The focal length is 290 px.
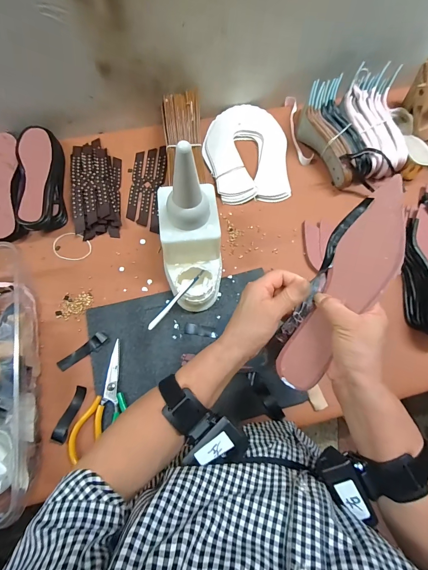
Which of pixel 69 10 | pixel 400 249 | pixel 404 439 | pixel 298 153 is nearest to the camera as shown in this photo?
pixel 404 439

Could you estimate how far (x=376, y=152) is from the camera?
0.602 metres

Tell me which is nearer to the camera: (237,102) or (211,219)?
(211,219)

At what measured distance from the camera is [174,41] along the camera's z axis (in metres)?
0.526

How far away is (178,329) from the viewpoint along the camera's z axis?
0.515 m

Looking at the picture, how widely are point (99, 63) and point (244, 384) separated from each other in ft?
2.066

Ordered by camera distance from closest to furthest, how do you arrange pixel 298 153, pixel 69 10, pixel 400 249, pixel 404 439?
pixel 404 439
pixel 400 249
pixel 69 10
pixel 298 153

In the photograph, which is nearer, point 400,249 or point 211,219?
point 400,249

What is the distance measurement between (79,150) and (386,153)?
0.650 metres

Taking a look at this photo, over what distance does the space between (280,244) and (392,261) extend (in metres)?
0.292

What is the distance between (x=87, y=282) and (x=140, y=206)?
0.628ft

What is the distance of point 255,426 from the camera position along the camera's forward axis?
426 mm

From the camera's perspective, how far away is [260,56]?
59.7 cm

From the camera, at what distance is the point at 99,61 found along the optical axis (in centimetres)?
52.3

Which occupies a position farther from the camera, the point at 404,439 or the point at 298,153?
the point at 298,153

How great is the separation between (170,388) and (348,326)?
19.7cm

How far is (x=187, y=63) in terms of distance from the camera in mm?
568

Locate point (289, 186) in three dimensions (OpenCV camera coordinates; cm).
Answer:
(16.4, -21.2, 62.2)

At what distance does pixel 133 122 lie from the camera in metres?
0.649

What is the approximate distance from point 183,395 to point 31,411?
0.942ft

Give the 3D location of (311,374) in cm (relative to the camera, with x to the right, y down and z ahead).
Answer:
(11.0, 10.2, 32.5)

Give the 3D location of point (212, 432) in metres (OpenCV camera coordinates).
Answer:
(-0.002, 0.158, 0.307)

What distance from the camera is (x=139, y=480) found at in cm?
29.0
